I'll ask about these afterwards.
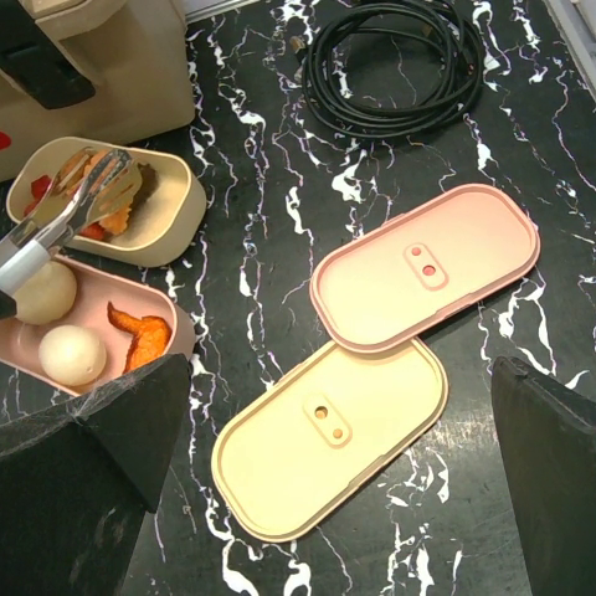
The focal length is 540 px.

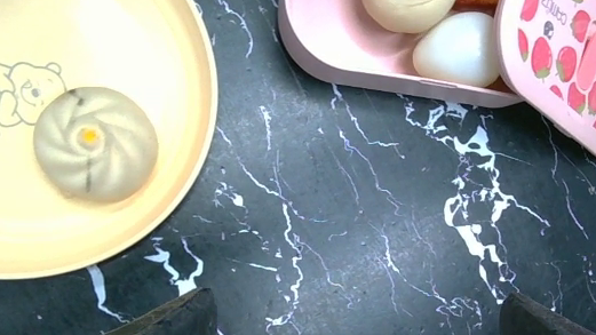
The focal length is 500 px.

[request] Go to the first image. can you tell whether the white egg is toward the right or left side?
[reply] left
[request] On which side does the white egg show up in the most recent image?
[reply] right
